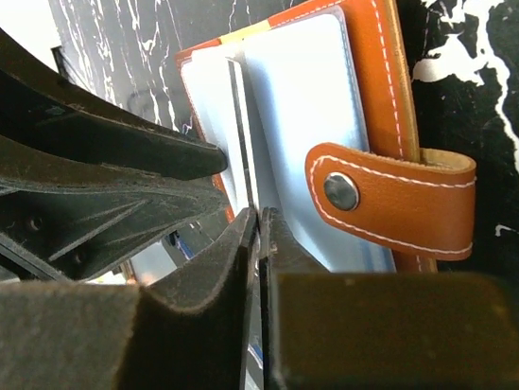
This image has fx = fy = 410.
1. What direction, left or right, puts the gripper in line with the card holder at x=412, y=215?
Right
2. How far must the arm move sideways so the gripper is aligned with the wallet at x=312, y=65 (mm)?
17 mm to the right
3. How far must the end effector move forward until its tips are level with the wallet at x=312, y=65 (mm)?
7 mm
